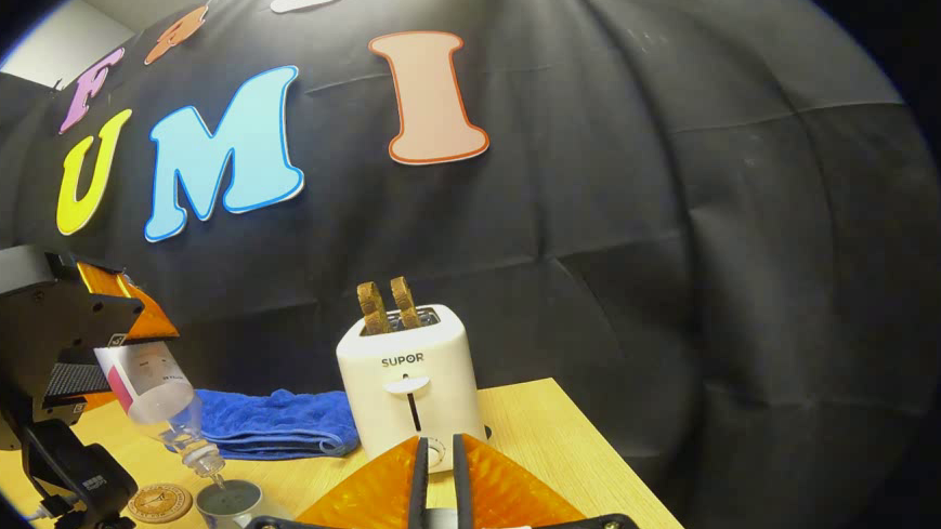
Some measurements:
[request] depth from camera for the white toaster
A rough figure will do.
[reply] 28 cm
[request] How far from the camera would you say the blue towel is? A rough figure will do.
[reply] 38 cm
